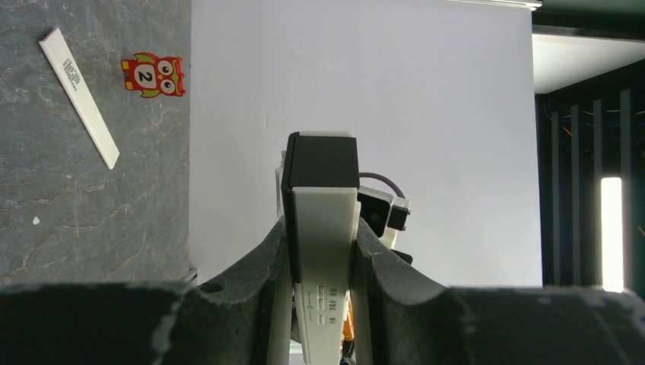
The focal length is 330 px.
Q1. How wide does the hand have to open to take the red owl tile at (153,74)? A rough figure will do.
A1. 7 cm

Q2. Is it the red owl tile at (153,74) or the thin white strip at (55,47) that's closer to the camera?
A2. The thin white strip

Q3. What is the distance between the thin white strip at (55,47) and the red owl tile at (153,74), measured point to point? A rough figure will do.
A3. 14 cm

